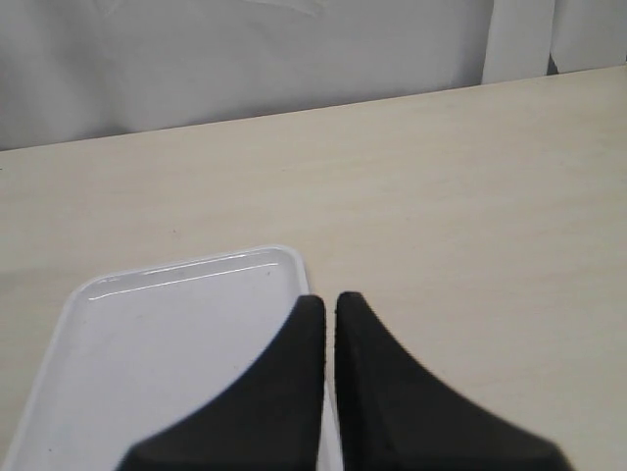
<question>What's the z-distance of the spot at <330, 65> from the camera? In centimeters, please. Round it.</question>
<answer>65</answer>
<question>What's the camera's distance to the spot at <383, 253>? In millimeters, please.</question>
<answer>414</answer>
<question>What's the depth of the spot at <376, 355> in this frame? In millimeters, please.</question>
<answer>84</answer>
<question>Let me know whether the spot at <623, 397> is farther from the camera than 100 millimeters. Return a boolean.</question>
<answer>true</answer>
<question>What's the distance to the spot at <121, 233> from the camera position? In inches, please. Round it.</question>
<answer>19</answer>
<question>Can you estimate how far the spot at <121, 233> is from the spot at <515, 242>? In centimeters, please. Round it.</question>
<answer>37</answer>
